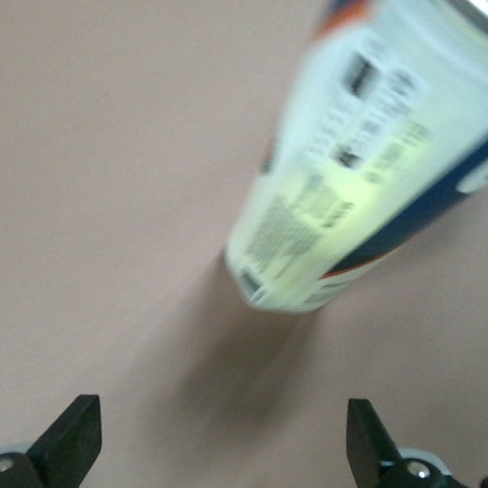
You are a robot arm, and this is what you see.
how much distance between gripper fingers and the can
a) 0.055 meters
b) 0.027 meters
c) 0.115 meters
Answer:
c
